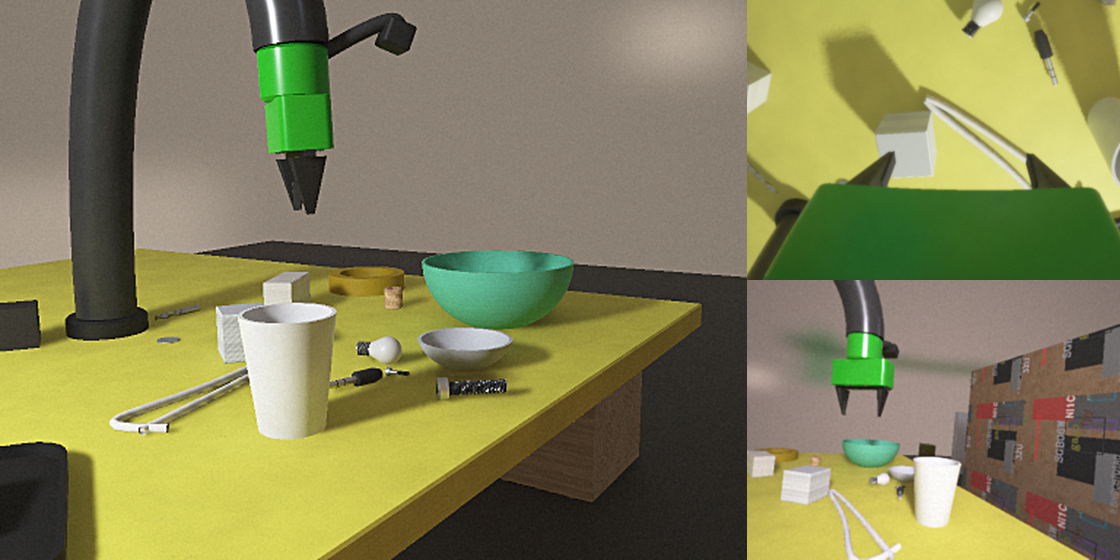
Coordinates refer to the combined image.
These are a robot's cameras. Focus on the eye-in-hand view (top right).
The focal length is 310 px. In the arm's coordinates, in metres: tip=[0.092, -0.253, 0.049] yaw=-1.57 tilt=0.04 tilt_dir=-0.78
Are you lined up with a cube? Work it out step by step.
Cube: at (909, 143)
Where the gripper would land: (960, 80)
Offset right in the image ≈ -0.045 m
Offset up in the image ≈ -0.042 m
Image right, in the arm's axes = (cos(yaw), sin(yaw)) = (cos(-1.57), sin(-1.57)) = (0.001, -1.000)
Image up, in the arm's axes = (-sin(yaw), cos(yaw)) = (1.000, 0.001)
Move = offset right × image right + offset up × image up = -0.045 × (0.001, -1.000) + (-0.042) × (1.000, 0.001) = (-0.042, 0.045) m
Goal = tip + move = (0.092, -0.253) + (-0.042, 0.045) = (0.050, -0.208) m
Distance to move = √((-0.042)² + 0.045²) = 0.062 m
Lined up (within 0.02 m)? 0.062 ≥ 0.02, so no
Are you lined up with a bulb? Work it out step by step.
Bulb: at (983, 12)
Where the gripper would land: (960, 80)
Offset right in the image ≈ 0.019 m
Offset up in the image ≈ 0.066 m
Image right, in the arm's axes = (cos(yaw), sin(yaw)) = (cos(-1.57), sin(-1.57)) = (0.001, -1.000)
Image up, in the arm's axes = (-sin(yaw), cos(yaw)) = (1.000, 0.001)
Move = offset right × image right + offset up × image up = 0.019 × (0.001, -1.000) + 0.066 × (1.000, 0.001) = (0.066, -0.019) m
Goal = tip + move = (0.092, -0.253) + (0.066, -0.019) = (0.158, -0.272) m
Distance to move = √(0.066² + (-0.019)²) = 0.069 m
Lined up (within 0.02 m)? 0.069 ≥ 0.02, so no
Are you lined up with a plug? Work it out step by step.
Plug: at (1045, 52)
Where the gripper would land: (960, 80)
Offset right in the image ≈ 0.079 m
Offset up in the image ≈ 0.030 m
Image right, in the arm's axes = (cos(yaw), sin(yaw)) = (cos(-1.57), sin(-1.57)) = (0.001, -1.000)
Image up, in the arm's axes = (-sin(yaw), cos(yaw)) = (1.000, 0.001)
Move = offset right × image right + offset up × image up = 0.079 × (0.001, -1.000) + 0.030 × (1.000, 0.001) = (0.030, -0.079) m
Goal = tip + move = (0.092, -0.253) + (0.030, -0.079) = (0.122, -0.332) m
Distance to move = √(0.030² + (-0.079)²) = 0.085 m
Lined up (within 0.02 m)? 0.085 ≥ 0.02, so no
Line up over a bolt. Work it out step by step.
Bolt: at (1030, 12)
Where the gripper would land: (960, 80)
Offset right in the image ≈ 0.064 m
Offset up in the image ≈ 0.067 m
Image right, in the arm's axes = (cos(yaw), sin(yaw)) = (cos(-1.57), sin(-1.57)) = (0.001, -1.000)
Image up, in the arm's axes = (-sin(yaw), cos(yaw)) = (1.000, 0.001)
Move = offset right × image right + offset up × image up = 0.064 × (0.001, -1.000) + 0.067 × (1.000, 0.001) = (0.067, -0.064) m
Goal = tip + move = (0.092, -0.253) + (0.067, -0.064) = (0.159, -0.317) m
Distance to move = √(0.067² + (-0.064)²) = 0.093 m
Lined up before moving (within 0.02 m)? 0.093 ≥ 0.02, so no
